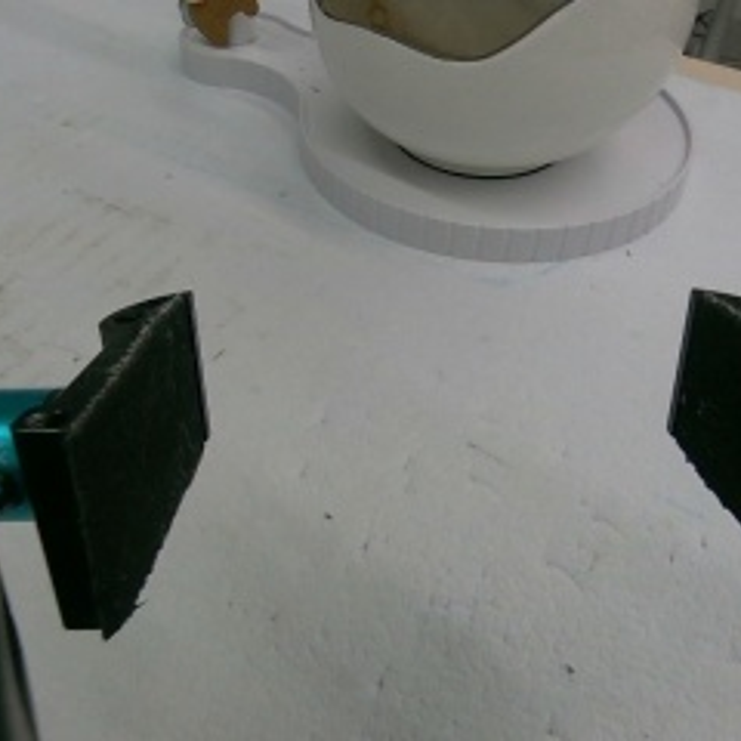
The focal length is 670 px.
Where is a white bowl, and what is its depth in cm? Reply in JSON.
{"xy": [498, 115], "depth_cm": 21.5}
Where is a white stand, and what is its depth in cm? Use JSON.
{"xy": [566, 211], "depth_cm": 24.4}
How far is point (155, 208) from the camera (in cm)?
26.2
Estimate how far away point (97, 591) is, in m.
0.075
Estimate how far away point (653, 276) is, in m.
0.240
